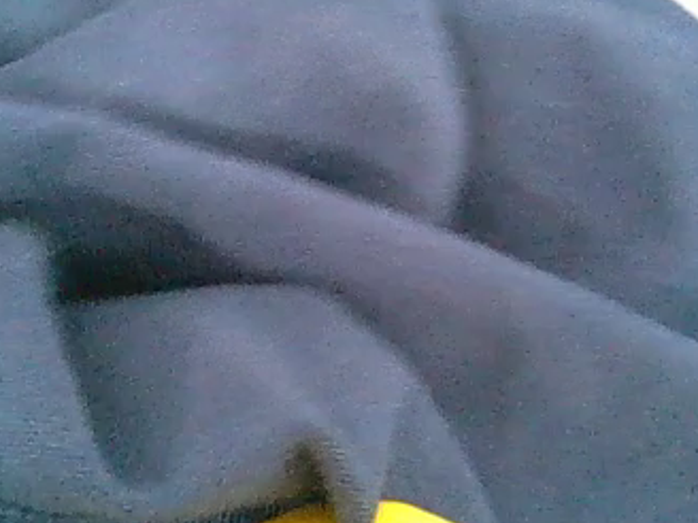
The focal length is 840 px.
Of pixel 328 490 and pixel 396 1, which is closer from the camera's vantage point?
pixel 328 490

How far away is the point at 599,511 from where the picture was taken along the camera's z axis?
123mm

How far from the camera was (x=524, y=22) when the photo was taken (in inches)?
5.20

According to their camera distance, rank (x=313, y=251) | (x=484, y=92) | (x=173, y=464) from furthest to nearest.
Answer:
(x=484, y=92) > (x=313, y=251) > (x=173, y=464)

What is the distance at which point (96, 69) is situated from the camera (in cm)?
10.6

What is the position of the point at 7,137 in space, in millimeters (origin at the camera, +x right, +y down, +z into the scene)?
(-39, -14, 94)

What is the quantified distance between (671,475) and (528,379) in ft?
0.090

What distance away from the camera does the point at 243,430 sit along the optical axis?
0.264 feet

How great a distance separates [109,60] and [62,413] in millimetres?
49

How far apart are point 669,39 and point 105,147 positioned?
9.4cm

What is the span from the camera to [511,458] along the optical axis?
0.387 ft

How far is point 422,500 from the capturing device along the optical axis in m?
0.100

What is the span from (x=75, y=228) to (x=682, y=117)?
0.314 ft

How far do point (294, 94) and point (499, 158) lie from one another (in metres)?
0.039

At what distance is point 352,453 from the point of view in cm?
8.0

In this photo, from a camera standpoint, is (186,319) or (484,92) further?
(484,92)

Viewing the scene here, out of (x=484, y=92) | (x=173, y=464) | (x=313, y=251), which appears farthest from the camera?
(x=484, y=92)

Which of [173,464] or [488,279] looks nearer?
[173,464]

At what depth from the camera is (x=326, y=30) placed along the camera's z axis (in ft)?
0.378

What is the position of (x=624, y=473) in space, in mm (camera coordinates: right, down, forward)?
(40, 30, 121)

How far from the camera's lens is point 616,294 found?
0.139m

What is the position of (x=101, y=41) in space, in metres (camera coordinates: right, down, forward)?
(-0.032, -0.029, 0.108)

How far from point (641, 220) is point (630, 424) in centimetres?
3.5
